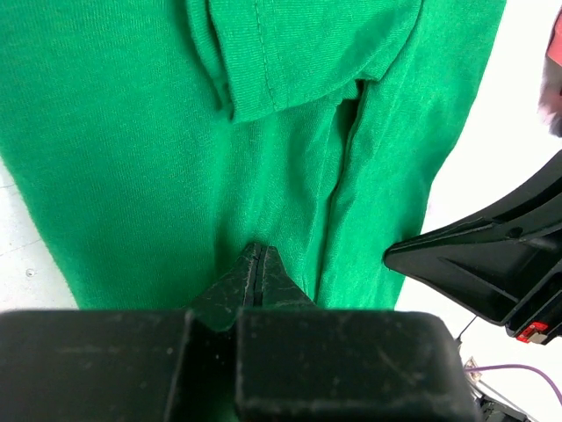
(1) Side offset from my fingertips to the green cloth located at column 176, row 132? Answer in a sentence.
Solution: In the left-right direction, the green cloth located at column 176, row 132 is displaced from the claw by 2.5 cm left.
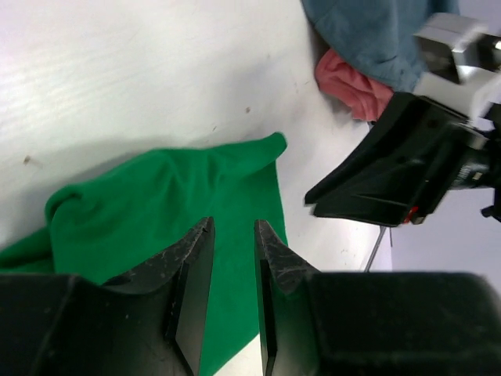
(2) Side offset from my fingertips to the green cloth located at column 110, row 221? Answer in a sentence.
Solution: In the left-right direction, the green cloth located at column 110, row 221 is displaced from the claw by 7.2 cm left.
